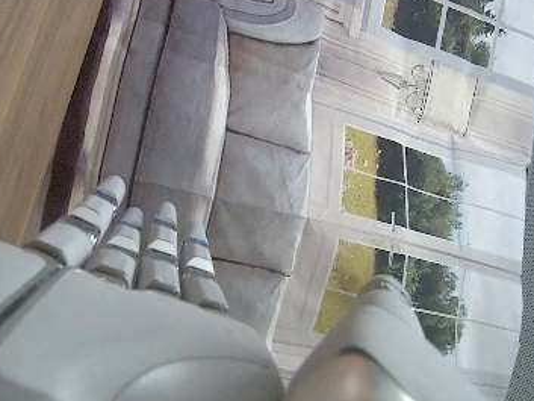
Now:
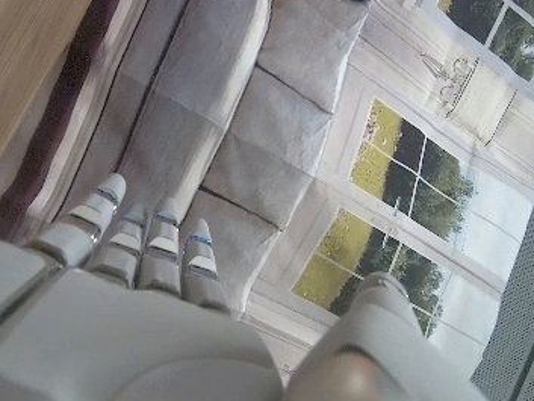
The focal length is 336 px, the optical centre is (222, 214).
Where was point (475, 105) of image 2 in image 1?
[443, 102]
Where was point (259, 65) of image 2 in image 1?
[230, 129]
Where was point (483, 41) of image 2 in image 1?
[433, 44]
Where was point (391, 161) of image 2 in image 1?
[376, 179]
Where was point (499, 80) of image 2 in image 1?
[459, 74]
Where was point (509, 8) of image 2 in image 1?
[448, 8]
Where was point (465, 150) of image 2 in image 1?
[444, 147]
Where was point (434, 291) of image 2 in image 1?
[453, 292]
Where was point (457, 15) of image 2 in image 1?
[403, 28]
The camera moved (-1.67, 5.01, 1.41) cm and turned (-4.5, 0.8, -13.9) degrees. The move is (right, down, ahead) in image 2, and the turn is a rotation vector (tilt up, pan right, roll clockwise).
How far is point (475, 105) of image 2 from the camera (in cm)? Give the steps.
Same point in image 1: (443, 102)
Lens distortion: small, but non-square pixels can throw off triangulation
Depth by eye: about 66.8 cm
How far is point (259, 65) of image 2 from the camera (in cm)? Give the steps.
Same point in image 1: (230, 129)
Lens distortion: small, but non-square pixels can throw off triangulation
Depth by eye: about 52.7 cm
